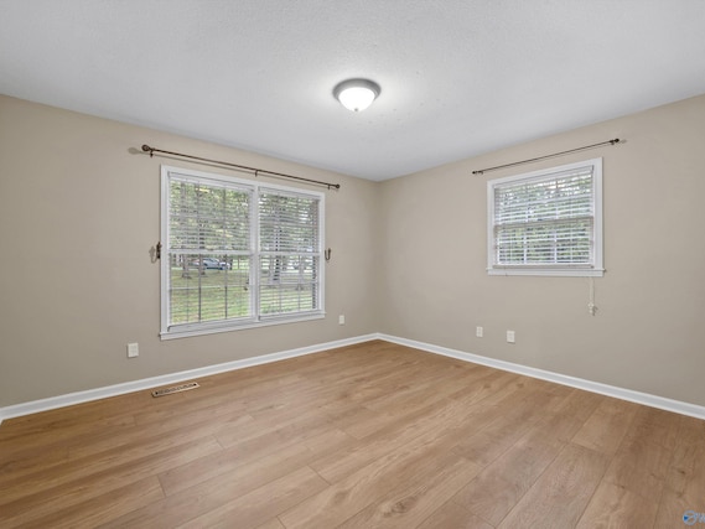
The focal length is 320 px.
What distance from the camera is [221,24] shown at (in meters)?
1.77

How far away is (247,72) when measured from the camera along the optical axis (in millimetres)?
2207

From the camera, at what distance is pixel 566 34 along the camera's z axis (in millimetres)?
1927

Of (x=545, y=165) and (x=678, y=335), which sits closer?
(x=678, y=335)

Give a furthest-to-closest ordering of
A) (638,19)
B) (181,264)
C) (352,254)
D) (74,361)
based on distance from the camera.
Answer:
(352,254) → (181,264) → (74,361) → (638,19)

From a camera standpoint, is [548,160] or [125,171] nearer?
[125,171]

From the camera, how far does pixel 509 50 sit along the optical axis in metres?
2.05

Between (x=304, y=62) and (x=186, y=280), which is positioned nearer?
(x=304, y=62)

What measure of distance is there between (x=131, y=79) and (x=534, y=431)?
150 inches

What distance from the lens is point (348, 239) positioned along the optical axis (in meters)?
4.76

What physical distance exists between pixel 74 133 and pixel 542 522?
13.5ft

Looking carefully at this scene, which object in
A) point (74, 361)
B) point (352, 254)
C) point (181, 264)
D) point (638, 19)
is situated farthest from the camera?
point (352, 254)

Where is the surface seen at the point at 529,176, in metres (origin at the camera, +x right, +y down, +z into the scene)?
(1.87, -0.93, 3.54)

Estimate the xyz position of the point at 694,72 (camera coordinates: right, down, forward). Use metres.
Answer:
(2.32, -1.31, 2.33)

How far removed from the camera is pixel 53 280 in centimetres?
253

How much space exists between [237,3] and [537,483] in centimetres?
299

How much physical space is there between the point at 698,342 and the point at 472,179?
8.05 feet

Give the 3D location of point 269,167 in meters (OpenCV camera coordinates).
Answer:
(-1.02, -1.17, 3.88)

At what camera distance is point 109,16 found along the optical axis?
1680 mm

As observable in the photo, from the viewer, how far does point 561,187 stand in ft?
11.0

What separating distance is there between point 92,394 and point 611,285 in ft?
15.3

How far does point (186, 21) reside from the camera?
1.74 meters

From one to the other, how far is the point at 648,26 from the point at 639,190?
1458 millimetres
